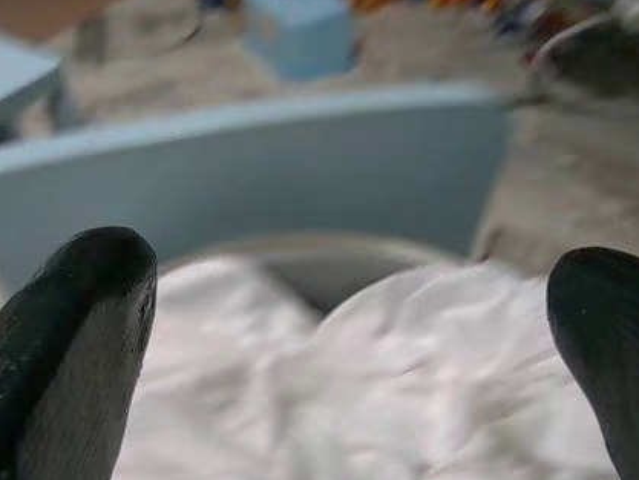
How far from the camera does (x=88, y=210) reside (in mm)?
375

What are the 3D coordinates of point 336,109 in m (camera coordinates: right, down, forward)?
(0.010, -0.084, 0.398)

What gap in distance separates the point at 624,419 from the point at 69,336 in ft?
0.234

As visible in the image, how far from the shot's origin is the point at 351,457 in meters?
0.272

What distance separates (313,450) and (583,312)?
0.659 ft

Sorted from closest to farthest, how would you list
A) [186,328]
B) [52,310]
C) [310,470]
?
[52,310]
[310,470]
[186,328]

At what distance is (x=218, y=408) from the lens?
0.938ft

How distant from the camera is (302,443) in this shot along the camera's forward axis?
276 mm

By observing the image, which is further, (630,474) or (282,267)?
(282,267)

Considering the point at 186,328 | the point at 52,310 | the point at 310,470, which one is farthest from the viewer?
the point at 186,328

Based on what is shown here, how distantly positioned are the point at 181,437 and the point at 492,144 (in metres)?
0.309

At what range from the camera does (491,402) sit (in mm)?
274

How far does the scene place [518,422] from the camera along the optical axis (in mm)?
254

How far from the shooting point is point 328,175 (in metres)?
0.421

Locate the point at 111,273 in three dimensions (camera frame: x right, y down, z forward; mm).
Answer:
(-28, 5, 84)

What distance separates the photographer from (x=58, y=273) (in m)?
0.079

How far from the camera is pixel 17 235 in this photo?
369 mm

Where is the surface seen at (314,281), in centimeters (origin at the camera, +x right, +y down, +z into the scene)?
(-0.3, 2.6, 39.3)

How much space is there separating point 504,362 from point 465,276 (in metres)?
0.081

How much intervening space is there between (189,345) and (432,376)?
0.412 feet

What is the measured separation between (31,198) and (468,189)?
11.92 inches

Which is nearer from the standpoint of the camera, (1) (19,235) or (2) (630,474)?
(2) (630,474)
